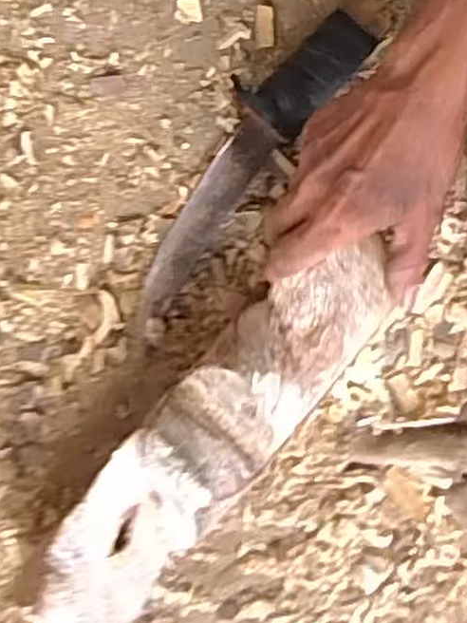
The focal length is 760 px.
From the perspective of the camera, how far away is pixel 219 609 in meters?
0.534

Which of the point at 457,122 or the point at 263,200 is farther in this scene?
the point at 263,200

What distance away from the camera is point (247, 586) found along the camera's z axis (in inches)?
20.97

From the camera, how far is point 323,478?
1.745 ft

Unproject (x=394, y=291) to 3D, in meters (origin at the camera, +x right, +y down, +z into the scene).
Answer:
(0.097, -0.013, 0.460)

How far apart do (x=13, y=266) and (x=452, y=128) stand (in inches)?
12.56

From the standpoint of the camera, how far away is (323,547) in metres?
0.530

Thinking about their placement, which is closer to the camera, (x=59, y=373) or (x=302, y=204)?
(x=302, y=204)

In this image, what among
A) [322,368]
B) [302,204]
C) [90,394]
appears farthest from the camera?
[90,394]

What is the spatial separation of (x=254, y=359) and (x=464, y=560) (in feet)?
0.621

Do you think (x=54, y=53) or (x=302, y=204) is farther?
(x=54, y=53)

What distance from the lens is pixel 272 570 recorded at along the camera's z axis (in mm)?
531

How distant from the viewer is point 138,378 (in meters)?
0.543

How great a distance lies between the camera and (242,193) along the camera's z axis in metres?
0.541

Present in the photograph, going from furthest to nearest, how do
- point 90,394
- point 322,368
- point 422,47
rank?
point 90,394 → point 322,368 → point 422,47

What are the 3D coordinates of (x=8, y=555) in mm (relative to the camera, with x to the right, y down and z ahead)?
(-142, 149, 541)

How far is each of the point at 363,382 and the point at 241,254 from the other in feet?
0.395

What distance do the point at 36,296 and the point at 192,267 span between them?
0.110 m

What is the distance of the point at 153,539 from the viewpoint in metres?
0.522

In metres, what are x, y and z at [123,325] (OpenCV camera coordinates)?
(-0.075, 0.007, 0.543)

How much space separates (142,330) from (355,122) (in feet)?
0.705

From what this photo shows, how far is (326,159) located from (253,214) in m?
0.120

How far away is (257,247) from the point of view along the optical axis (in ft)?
1.778
